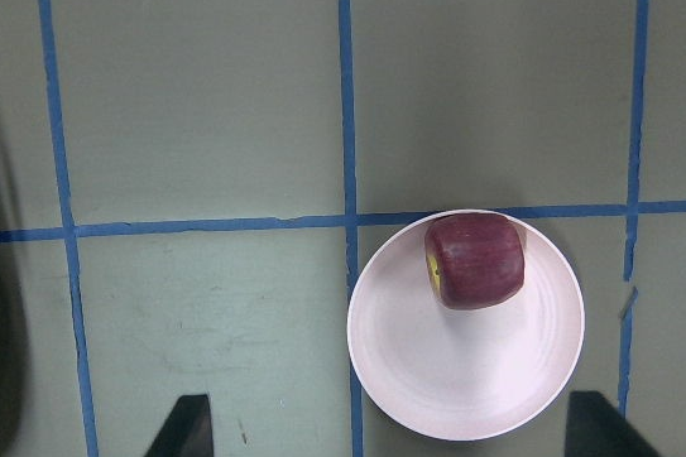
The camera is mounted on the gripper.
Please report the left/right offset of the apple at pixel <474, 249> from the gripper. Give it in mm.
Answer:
77 right
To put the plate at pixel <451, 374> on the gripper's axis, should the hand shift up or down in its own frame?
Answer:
down
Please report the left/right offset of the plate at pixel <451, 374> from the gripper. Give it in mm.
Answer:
75 right
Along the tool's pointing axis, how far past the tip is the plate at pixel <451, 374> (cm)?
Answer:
34.7
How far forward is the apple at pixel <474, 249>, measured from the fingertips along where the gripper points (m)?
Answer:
0.278
